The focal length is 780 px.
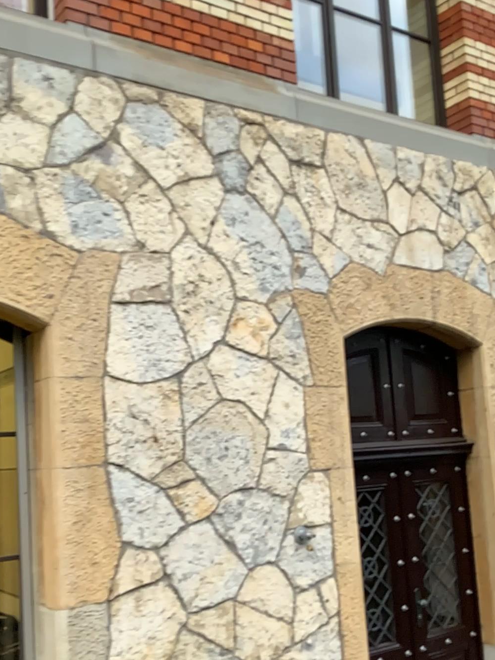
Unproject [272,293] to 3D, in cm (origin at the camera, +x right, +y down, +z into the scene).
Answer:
(15, -22, 463)

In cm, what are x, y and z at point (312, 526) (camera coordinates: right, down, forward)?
(39, 115, 453)

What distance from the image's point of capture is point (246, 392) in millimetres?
4410

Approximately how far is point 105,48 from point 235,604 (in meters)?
3.06

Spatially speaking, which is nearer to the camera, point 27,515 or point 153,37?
point 27,515

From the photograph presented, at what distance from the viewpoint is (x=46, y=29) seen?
164 inches

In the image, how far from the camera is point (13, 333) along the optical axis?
12.8 ft

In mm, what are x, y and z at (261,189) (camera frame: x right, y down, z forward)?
(83, -839, 4710)

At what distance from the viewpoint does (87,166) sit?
13.3 ft

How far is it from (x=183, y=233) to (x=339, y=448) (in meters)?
1.60

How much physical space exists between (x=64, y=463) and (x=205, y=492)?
797mm

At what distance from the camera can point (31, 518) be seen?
380 cm

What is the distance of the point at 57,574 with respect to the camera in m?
3.73

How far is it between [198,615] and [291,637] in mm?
634

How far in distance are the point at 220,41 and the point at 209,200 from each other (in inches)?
43.1

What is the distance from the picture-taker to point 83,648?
362 centimetres

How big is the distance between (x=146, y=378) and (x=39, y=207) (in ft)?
3.30

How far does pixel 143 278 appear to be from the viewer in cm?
416

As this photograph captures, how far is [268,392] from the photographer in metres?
4.49
